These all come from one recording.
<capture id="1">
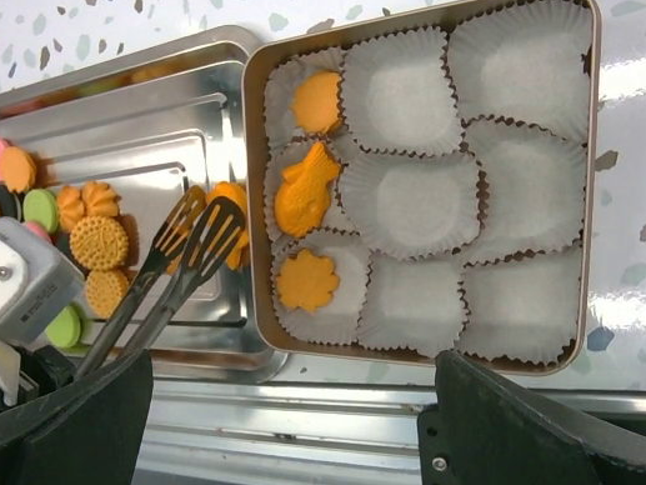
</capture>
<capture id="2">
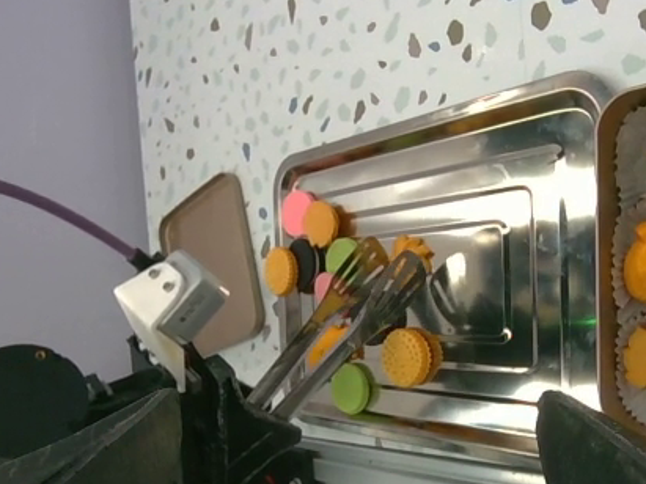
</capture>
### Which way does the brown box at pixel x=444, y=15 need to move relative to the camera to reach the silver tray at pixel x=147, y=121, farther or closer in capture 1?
farther

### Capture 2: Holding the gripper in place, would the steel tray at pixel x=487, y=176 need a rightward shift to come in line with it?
no

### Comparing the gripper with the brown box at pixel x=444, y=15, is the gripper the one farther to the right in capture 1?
no

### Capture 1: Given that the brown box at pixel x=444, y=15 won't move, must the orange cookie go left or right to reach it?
right

